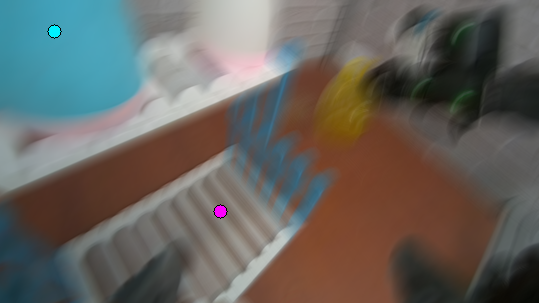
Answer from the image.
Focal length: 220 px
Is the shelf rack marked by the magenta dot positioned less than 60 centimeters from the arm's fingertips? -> Yes.
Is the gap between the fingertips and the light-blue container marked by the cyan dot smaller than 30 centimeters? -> Yes.
